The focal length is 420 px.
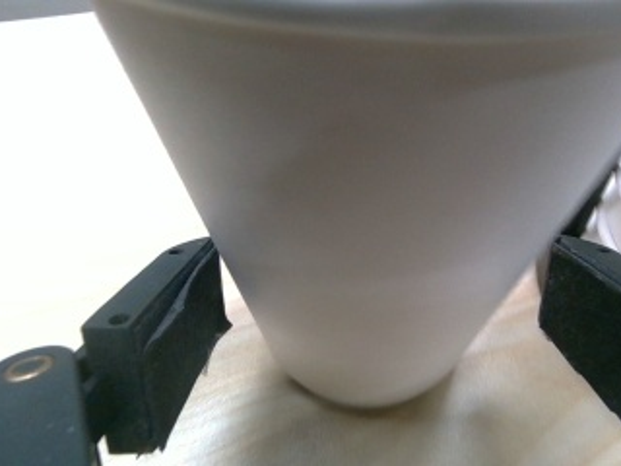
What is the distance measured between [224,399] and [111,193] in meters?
0.107

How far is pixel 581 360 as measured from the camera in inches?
3.11

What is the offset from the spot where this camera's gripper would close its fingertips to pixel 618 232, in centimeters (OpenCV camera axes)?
(6.8, -0.7, 0.0)

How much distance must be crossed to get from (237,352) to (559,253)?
9.2 cm

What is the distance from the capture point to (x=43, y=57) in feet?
0.902

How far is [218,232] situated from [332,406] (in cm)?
7.3

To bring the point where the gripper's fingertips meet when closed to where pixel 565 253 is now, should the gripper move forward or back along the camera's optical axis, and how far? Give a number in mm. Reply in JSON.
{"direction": "back", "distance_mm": 29}

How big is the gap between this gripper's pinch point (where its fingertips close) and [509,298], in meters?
0.057

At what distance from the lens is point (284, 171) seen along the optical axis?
5.4 cm

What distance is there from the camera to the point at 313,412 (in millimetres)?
116

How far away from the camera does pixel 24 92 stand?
244 mm

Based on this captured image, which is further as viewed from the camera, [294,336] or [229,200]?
[294,336]

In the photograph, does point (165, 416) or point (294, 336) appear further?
point (294, 336)

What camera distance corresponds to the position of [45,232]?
0.168 meters

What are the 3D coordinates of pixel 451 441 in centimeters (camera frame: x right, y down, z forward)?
(3.7, 5.5, 10.8)

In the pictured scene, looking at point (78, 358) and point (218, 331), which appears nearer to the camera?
point (78, 358)

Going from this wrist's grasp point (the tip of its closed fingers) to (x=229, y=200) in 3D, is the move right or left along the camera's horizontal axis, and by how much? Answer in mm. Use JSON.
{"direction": "left", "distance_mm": 31}

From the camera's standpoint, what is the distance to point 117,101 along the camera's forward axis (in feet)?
0.769

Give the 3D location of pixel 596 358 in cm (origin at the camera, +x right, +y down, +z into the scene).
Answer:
(5.4, 2.3, 7.5)

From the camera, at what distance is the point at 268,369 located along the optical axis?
0.410ft

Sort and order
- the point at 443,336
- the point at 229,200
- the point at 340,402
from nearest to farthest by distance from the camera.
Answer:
the point at 229,200 < the point at 443,336 < the point at 340,402

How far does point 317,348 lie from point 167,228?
0.318 feet

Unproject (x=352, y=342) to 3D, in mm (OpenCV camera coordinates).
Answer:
(9, 22, 85)

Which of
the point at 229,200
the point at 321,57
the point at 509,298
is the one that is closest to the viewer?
the point at 321,57

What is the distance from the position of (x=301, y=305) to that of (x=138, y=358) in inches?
1.00

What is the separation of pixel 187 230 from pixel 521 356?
0.412 feet

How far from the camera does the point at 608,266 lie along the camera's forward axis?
75mm
